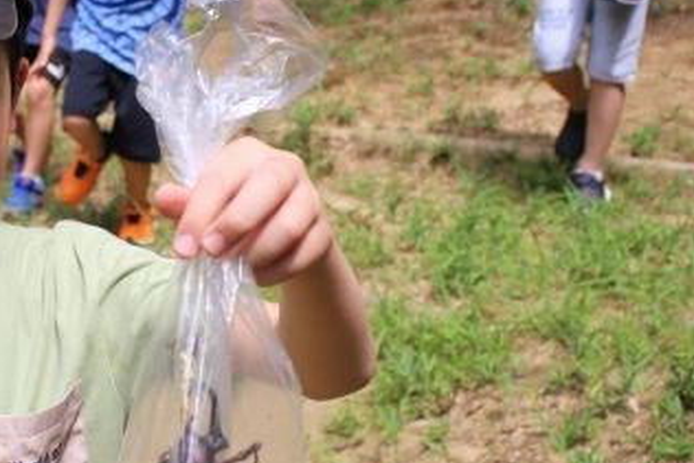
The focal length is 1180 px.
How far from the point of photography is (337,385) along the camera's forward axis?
1519 mm

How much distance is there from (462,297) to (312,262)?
2.86 m

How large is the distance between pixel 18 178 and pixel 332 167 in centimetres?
140

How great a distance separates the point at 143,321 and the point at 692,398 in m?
2.16

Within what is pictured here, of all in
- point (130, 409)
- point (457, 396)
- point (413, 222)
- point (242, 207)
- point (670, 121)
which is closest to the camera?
point (242, 207)

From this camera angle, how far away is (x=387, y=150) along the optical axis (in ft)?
17.6

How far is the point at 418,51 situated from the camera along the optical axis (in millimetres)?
6751

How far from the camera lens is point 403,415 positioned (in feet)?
11.7

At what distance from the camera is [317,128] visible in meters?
5.62

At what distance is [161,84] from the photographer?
141cm

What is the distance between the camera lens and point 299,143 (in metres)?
5.43

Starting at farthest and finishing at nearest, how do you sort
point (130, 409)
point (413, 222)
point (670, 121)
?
1. point (670, 121)
2. point (413, 222)
3. point (130, 409)

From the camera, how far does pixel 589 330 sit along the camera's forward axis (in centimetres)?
372

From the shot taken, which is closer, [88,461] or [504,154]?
[88,461]

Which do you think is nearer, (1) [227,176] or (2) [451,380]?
(1) [227,176]

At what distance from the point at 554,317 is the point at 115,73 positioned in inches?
80.3

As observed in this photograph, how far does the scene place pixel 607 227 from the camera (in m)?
4.35

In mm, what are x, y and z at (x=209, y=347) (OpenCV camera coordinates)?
(-153, 130, 1313)

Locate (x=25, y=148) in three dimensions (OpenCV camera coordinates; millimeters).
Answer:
(-1477, -384, 5318)

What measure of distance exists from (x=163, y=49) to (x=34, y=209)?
3.92m

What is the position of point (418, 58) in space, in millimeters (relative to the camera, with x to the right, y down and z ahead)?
(391, -966, 6634)

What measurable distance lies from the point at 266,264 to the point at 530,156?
13.0 ft

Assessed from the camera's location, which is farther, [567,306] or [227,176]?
[567,306]
